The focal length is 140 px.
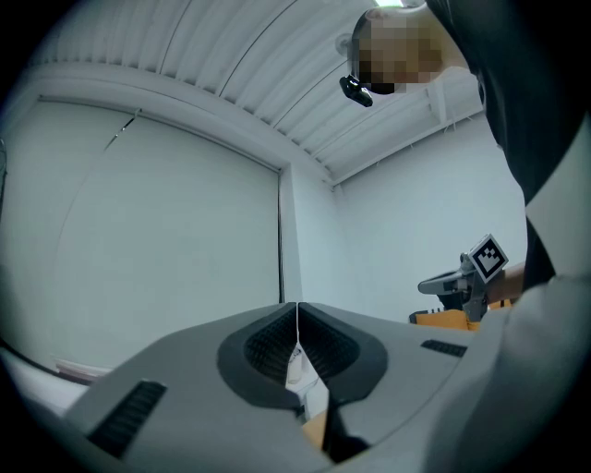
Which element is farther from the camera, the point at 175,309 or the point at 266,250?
the point at 266,250

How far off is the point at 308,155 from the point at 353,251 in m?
1.39

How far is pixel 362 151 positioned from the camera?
1623 mm

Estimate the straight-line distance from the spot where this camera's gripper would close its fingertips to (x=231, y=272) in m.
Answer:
0.95

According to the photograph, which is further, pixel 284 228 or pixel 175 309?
pixel 284 228

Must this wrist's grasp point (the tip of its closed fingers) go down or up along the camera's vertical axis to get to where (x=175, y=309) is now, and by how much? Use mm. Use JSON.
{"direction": "down", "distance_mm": 357}

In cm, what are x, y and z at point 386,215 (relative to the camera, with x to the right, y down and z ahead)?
(106.5, -25.4, 146.7)

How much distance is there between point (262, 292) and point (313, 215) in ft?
2.97

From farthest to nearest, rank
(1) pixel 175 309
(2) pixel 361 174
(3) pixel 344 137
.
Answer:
(2) pixel 361 174 → (3) pixel 344 137 → (1) pixel 175 309

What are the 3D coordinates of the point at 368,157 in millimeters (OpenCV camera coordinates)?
(967, -1062, 1582)

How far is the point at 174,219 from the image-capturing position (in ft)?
2.32

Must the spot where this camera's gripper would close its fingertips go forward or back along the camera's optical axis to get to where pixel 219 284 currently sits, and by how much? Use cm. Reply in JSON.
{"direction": "forward", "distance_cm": 71.5}

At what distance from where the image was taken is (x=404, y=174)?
135.3 centimetres

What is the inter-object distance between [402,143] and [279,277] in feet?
6.90

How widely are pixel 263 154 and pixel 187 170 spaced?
2.545 feet

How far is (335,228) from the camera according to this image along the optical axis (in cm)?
171.0

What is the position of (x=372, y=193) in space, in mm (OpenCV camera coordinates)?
(989, -566, 1628)

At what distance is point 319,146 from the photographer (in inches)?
62.81

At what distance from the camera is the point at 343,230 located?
5.999 feet

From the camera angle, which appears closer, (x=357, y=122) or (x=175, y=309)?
(x=175, y=309)

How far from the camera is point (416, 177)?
1248 millimetres

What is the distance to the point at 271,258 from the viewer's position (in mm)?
1201

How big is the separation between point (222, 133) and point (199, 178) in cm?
55.5

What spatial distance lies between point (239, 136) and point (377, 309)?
2.28 metres

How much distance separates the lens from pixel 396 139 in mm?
1324

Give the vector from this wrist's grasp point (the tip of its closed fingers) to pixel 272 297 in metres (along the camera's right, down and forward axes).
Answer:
(-0.201, 0.451, 0.980)

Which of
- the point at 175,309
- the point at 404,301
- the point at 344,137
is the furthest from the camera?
the point at 344,137
